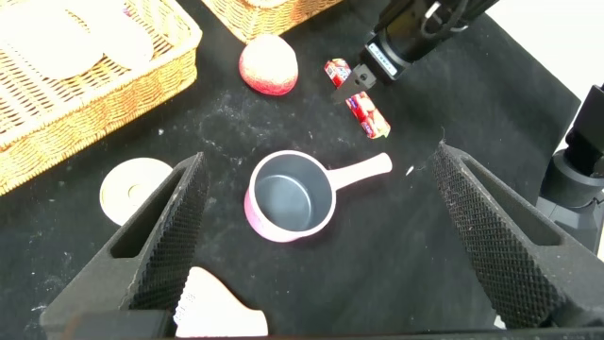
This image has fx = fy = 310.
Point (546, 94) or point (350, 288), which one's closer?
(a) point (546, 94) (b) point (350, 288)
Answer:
(b) point (350, 288)
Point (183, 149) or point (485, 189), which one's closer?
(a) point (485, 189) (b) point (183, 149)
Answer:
(a) point (485, 189)
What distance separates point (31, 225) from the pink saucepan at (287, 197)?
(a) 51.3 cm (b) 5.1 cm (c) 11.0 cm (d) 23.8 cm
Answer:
(d) 23.8 cm
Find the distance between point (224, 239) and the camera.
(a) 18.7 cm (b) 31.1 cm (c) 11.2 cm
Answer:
(b) 31.1 cm
